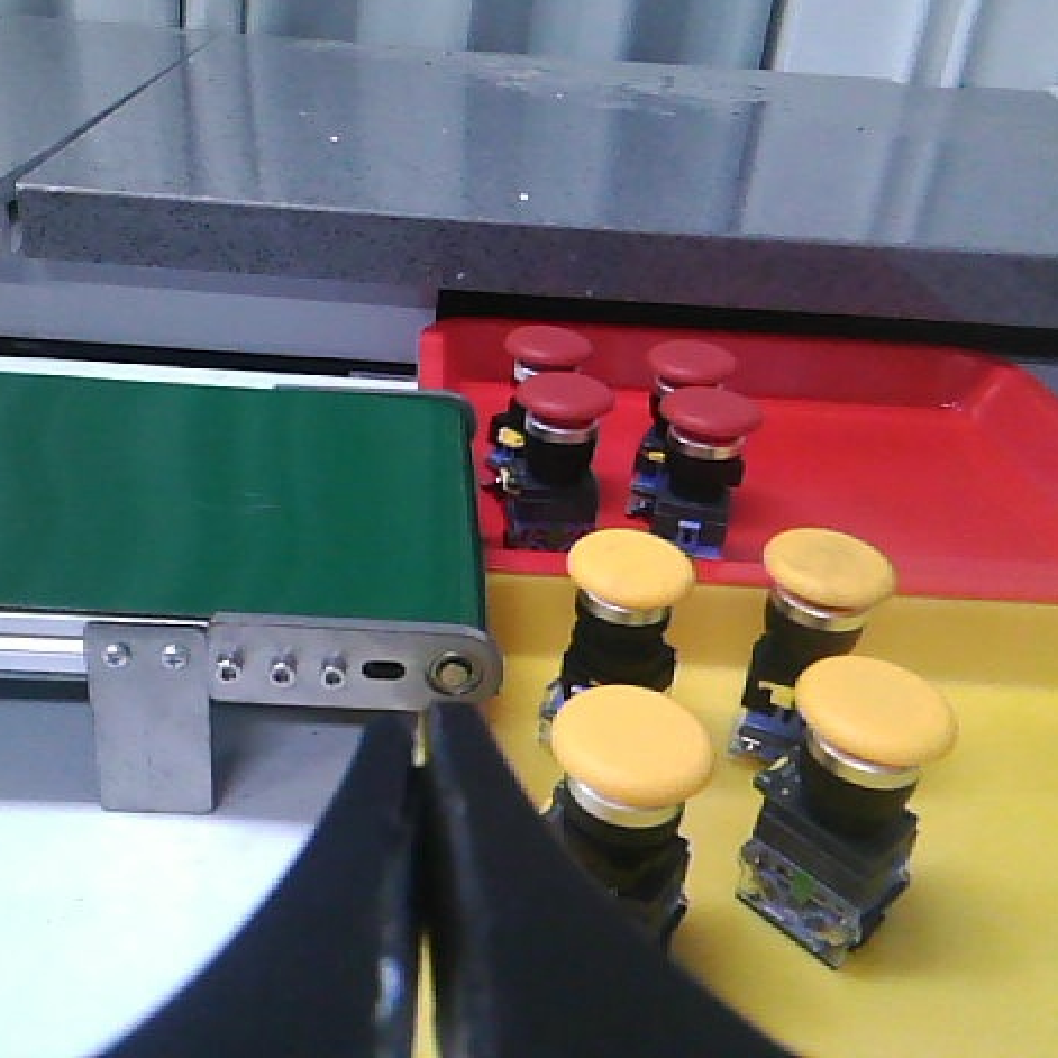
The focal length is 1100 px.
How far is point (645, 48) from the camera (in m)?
1.17
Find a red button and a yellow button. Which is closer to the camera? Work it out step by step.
Red button: at (571, 400), depth ≈ 42.0 cm
Yellow button: at (627, 742), depth ≈ 25.8 cm
Compare the depths: 25.8 < 42.0
Closer to the camera: yellow button
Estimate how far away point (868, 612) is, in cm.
32.9
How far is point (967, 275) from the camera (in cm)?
57.4
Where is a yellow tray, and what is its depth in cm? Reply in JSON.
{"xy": [1011, 946], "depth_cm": 30.6}
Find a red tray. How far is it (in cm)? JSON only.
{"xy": [935, 452], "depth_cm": 57.0}
